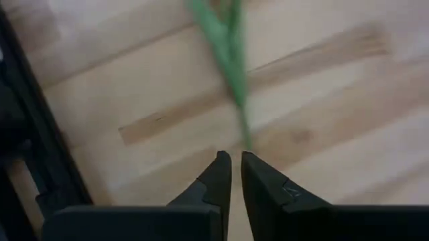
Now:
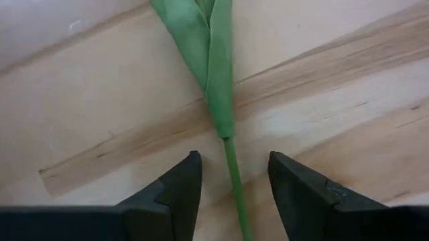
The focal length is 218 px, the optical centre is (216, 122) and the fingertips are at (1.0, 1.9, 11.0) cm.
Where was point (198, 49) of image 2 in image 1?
[225, 55]
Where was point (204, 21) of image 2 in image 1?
[228, 38]
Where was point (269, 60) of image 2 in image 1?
[267, 58]
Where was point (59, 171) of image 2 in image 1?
[131, 129]
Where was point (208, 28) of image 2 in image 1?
[230, 43]
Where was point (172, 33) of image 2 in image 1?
[212, 44]
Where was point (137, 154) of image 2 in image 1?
[182, 118]
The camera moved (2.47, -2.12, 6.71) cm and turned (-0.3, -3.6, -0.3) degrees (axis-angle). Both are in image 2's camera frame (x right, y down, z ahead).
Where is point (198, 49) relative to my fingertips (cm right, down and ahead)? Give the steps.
In image 1: (225, 55)
Lens distortion: small
Corrected for the turn = (225, 55) rotated by (0.3, 3.6, 0.3) degrees = (239, 54)
Disparity in x = 239 - 198 = 41 px
Pixels from centre = 239 - 216 = 23 px
Depth = (focal length × move right - pixels from centre × move ahead) / disparity = (218 × 2.47 - 23 × 6.71) / 41 = (538.46 - 154.33) / 41 = 384.13 / 41 = 9.4 cm
Right of the camera = (x - centre x) × depth / focal length = (198 - 216) × 9.4 / 218 = -0.8 cm
Down from the camera = (y - centre y) × depth / focal length = (49 - 122) × 9.4 / 218 = -3.1 cm
From the fingertips = (right, down, depth) - fingertips = (-0.8, -3.1, 9.4) - (1.0, 1.9, 11.0) = (-1.8, -5.0, -1.6) cm
Between the fingers? no
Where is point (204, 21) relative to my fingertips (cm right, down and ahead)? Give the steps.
In image 1: (228, 38)
Lens distortion: small
Corrected for the turn = (228, 38) rotated by (0.3, 3.6, 0.3) degrees = (242, 36)
Disparity in x = 242 - 204 = 38 px
Pixels from centre = 242 - 216 = 26 px
Depth = (focal length × move right - pixels from centre × move ahead) / disparity = (218 × 2.47 - 26 × 6.71) / 38 = (538.46 - 174.46) / 38 = 364 / 38 = 9.6 cm
Right of the camera = (x - centre x) × depth / focal length = (204 - 216) × 9.6 / 218 = -0.5 cm
Down from the camera = (y - centre y) × depth / focal length = (21 - 122) × 9.6 / 218 = -4.4 cm
From the fingertips = (right, down, depth) - fingertips = (-0.5, -4.4, 9.6) - (1.0, 1.9, 11.0) = (-1.5, -6.3, -1.4) cm
Between the fingers? no
